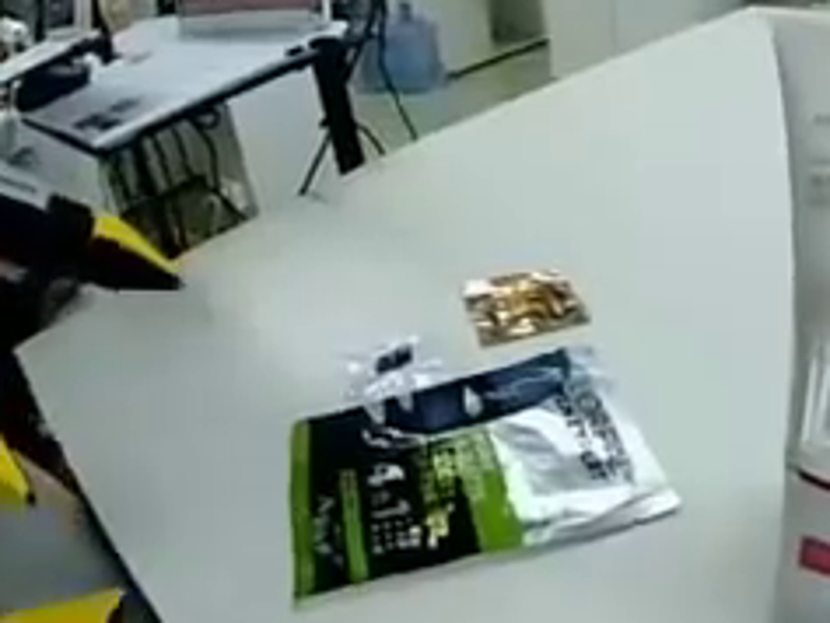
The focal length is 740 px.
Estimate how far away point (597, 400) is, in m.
0.345
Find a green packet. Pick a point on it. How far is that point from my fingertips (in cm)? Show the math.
Where the fingertips would meet: at (565, 572), depth: about 12.8 cm
Green packet: at (516, 456), depth: about 31.7 cm
Forward = object depth - fingertip depth = 31.7 - 12.8 = 18.9 cm
Right of the fingertips: about -0.6 cm
Down from the fingertips: about 2.6 cm
Distance = sqrt(forward^2 + right^2 + down^2) = sqrt(18.9^2 + (-0.6)^2 + 2.6^2) = 19.1 cm
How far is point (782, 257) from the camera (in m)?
0.435
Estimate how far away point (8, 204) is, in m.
0.249
